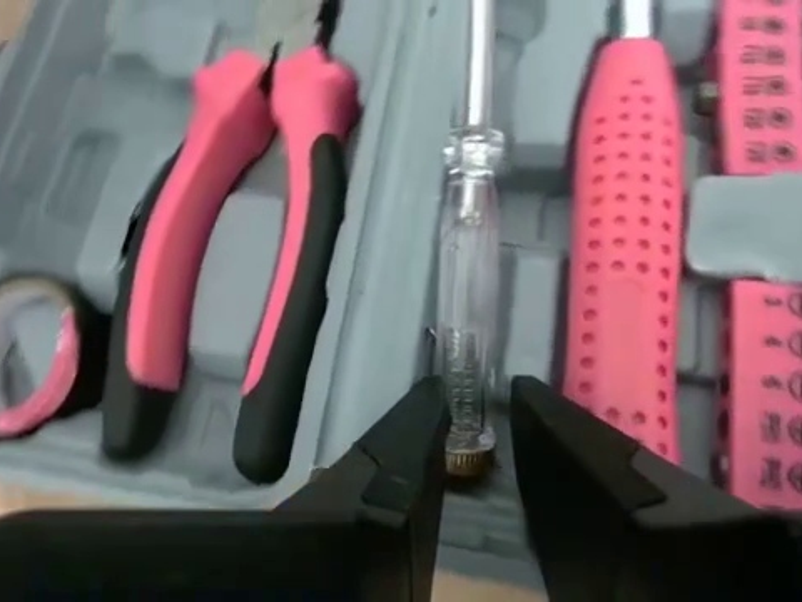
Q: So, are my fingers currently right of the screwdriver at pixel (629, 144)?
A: no
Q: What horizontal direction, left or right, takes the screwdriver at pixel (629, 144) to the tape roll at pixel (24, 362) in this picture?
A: left
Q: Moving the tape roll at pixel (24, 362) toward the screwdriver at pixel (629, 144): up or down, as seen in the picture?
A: up
